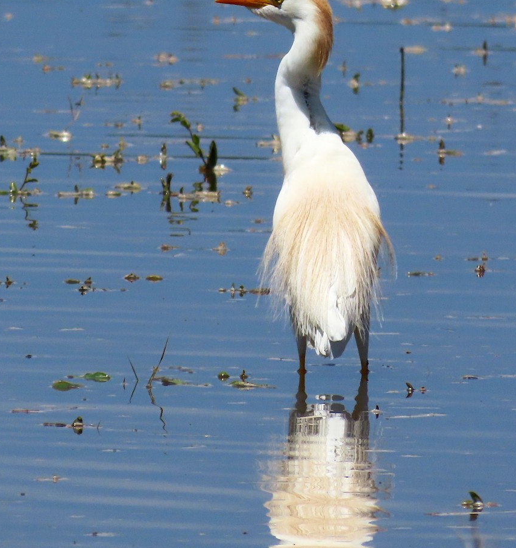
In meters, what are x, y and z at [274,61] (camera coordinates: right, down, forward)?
(0.19, -2.48, 17.22)

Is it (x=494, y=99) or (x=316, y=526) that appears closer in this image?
(x=316, y=526)

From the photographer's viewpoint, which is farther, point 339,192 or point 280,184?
point 280,184

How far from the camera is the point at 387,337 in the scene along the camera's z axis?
8093mm

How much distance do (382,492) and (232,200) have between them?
5.65 m

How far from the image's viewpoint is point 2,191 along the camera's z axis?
10.8 metres

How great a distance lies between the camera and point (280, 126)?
8.25m

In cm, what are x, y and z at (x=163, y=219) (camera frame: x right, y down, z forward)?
(-67, -39, 1040)

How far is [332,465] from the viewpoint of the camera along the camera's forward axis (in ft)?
19.7

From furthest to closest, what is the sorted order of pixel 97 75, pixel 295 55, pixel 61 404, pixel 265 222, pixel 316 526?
pixel 97 75 > pixel 265 222 > pixel 295 55 > pixel 61 404 > pixel 316 526

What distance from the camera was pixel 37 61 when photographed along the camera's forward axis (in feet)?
53.4

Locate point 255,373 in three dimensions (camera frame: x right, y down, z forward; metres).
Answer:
(-0.01, 0.50, 7.32)

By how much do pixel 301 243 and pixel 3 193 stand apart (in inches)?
168

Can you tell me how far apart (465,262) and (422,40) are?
32.5ft

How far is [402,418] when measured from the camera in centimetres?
672

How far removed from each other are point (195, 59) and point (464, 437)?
11.3 metres

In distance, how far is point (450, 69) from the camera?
17.2 meters

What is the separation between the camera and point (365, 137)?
13.2 metres

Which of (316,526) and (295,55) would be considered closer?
(316,526)

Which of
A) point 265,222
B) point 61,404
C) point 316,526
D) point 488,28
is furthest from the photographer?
point 488,28

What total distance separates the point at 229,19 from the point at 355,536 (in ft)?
54.1

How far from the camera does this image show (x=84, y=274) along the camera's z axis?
8885 mm

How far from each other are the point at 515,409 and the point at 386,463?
40.3 inches
